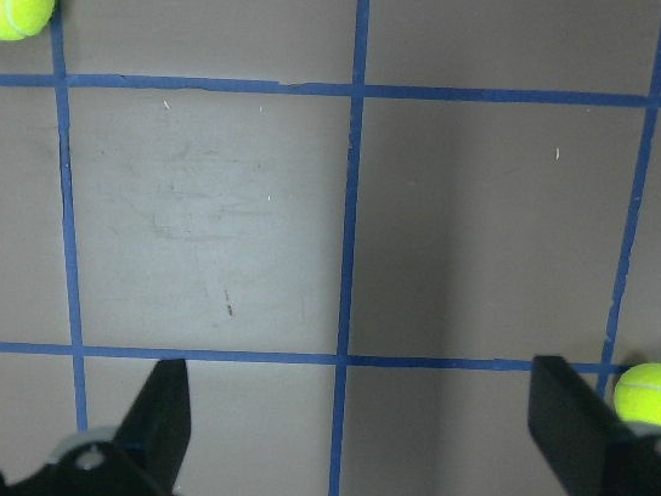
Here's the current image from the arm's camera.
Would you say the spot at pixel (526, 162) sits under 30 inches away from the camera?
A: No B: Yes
B
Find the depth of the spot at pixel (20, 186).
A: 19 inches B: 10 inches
A
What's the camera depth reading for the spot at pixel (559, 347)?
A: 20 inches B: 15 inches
A
